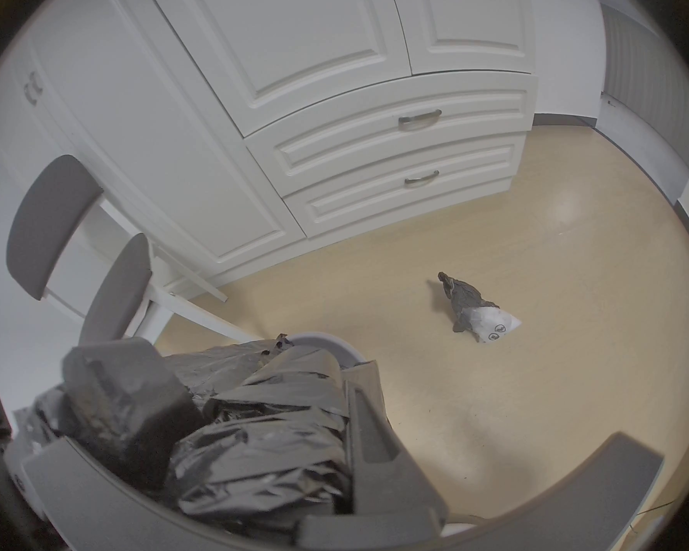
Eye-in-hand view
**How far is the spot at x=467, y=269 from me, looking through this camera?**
53.4 cm

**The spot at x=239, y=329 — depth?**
43.0 cm

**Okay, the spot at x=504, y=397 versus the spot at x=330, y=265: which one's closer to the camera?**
the spot at x=504, y=397

